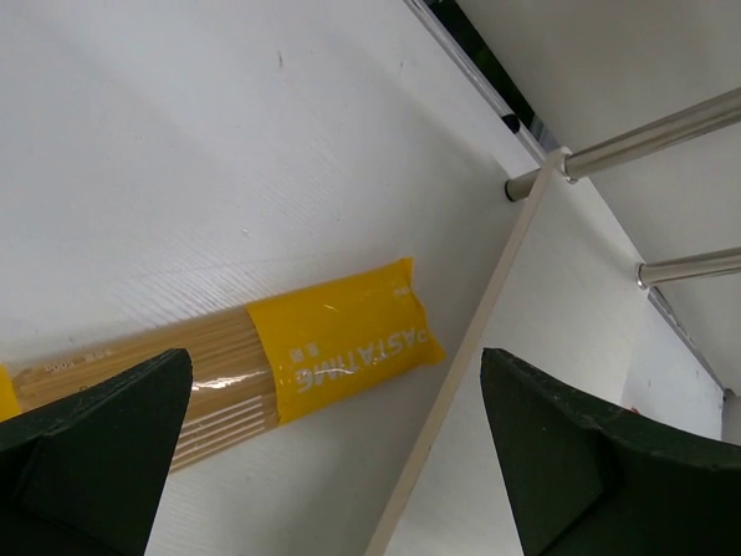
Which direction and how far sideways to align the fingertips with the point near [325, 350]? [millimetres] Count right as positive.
-12
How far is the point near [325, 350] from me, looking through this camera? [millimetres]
332
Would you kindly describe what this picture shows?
The picture shows a packet of long pasta lying on a white surface beside an upright white panel with metal rails, seen between two black gripper fingers.
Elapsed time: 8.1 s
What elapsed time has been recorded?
8.1 s
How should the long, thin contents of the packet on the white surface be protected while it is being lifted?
Grip gently and avoid bending it.
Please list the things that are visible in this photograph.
A yellow and clear packet of spaghetti, a white surface, a white panel, metal rails and two black gripper fingers are visible.
